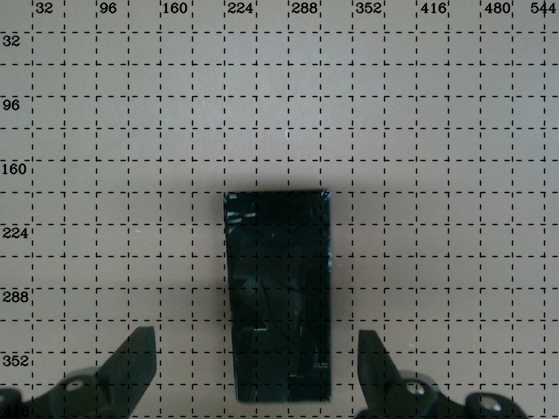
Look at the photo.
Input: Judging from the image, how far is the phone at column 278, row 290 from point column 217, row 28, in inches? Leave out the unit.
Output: 6.8
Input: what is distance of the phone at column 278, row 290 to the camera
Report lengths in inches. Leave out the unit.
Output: 8.9
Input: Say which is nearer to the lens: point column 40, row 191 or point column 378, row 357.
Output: point column 378, row 357
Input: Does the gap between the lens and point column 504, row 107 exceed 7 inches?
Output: Yes.
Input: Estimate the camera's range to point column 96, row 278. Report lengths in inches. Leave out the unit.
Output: 9.6
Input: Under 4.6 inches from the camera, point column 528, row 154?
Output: No.
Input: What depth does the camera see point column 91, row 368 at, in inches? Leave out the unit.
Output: 9.7
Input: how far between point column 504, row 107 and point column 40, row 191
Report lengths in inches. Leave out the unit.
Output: 12.4
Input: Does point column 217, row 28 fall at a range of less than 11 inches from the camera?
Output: Yes.
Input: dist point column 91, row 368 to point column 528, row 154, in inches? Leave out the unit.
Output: 13.4
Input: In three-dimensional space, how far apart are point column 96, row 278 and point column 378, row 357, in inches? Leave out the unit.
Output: 8.1
